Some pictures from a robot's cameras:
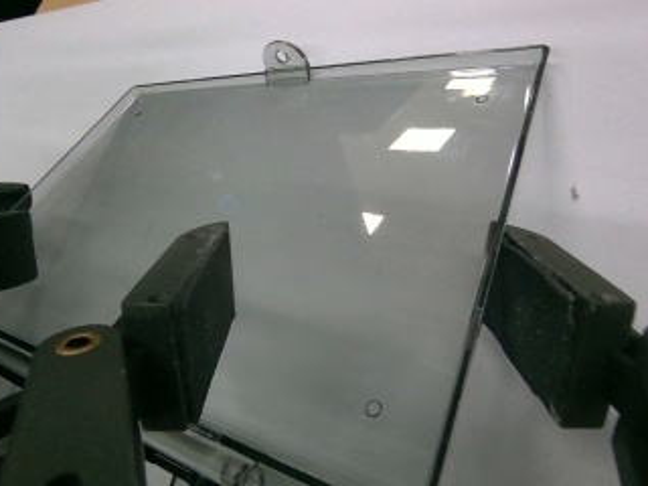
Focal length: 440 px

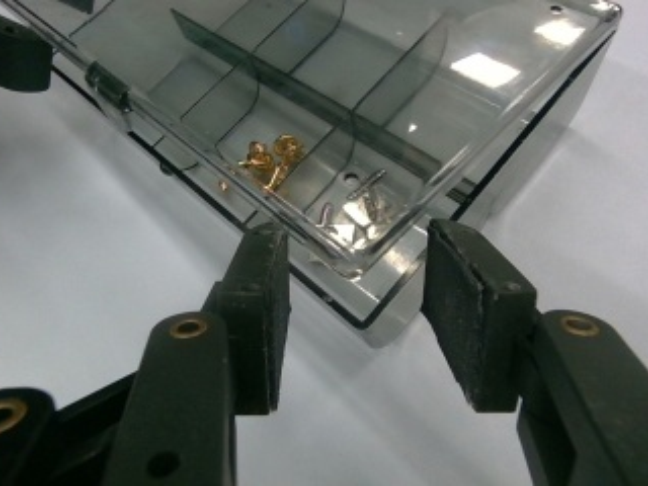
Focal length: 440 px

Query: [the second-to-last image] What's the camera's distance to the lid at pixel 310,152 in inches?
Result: about 6 inches
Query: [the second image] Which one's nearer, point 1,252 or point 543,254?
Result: point 543,254
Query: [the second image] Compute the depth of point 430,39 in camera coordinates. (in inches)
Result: about 7 inches
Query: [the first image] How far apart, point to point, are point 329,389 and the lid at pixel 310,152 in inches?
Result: about 3 inches
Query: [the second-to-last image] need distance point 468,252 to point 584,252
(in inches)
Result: about 1 inch
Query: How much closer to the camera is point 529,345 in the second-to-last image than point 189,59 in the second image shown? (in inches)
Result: 6 inches
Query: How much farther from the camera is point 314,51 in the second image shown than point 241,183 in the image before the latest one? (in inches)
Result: 2 inches
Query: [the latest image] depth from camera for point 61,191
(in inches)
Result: about 9 inches
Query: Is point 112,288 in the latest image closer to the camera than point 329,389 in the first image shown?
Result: no
